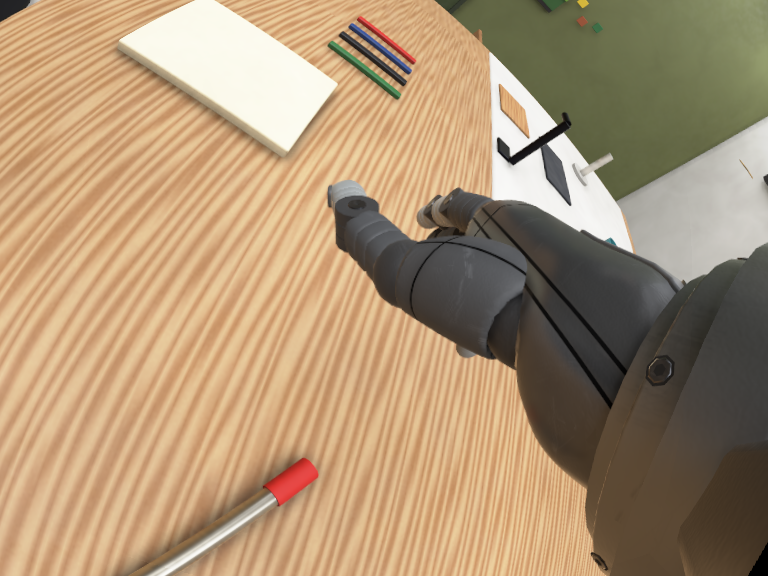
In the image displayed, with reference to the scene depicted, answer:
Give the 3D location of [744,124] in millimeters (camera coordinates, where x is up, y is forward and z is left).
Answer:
(1315, 2011, -2900)

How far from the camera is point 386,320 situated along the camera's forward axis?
0.41 m

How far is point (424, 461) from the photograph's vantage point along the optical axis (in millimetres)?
366

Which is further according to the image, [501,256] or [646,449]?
[501,256]

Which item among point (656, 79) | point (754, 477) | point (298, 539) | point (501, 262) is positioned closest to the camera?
point (754, 477)

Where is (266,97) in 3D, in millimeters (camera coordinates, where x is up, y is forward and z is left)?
(216, 396, 133)

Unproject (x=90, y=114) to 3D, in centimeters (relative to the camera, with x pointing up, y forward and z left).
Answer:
(16.1, 26.7, 27.2)

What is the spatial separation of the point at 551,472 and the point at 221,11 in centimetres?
79.4

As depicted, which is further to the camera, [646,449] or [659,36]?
[659,36]

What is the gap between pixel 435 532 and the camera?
0.34 metres

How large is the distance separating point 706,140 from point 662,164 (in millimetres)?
466

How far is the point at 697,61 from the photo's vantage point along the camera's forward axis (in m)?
1.84

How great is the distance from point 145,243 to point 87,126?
0.14 metres

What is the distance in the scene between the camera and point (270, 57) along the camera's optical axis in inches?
16.81

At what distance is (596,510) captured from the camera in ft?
0.14

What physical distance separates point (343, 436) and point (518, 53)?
2.81m

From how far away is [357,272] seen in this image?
40.6 centimetres

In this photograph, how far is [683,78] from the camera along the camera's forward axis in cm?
198.3

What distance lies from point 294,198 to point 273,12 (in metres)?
0.37

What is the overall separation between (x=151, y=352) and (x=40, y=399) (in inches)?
3.64

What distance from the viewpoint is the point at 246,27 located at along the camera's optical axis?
1.382ft

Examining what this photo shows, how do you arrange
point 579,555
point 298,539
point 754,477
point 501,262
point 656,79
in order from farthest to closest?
point 656,79, point 579,555, point 298,539, point 501,262, point 754,477

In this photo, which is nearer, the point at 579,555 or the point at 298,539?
the point at 298,539
